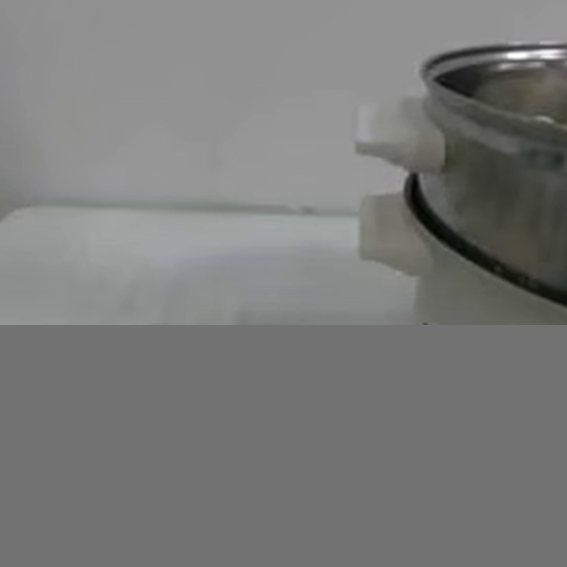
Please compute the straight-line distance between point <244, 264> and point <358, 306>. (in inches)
4.8 inches
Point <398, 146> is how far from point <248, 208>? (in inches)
16.4 inches
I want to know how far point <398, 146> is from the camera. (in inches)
13.1 inches
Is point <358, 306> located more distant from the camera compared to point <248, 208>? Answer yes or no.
no
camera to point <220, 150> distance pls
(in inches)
28.2 inches
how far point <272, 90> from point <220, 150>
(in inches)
3.4 inches
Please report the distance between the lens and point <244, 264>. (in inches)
24.1 inches
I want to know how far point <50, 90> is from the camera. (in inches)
27.8 inches
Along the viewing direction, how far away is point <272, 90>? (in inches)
27.4 inches
